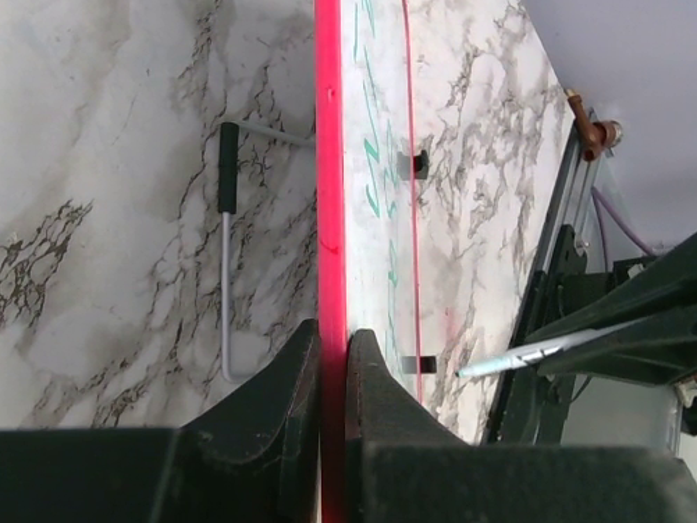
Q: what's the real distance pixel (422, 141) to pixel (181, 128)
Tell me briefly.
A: 231 millimetres
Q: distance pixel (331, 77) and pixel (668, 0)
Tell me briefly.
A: They're about 673 millimetres apart.
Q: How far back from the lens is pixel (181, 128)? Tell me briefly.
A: Estimated at 300 millimetres.
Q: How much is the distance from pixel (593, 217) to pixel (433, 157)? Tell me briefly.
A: roughly 382 millimetres
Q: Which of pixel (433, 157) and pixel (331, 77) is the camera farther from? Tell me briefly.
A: Pixel (433, 157) is farther.
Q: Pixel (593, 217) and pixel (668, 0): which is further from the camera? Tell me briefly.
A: Pixel (593, 217) is more distant.
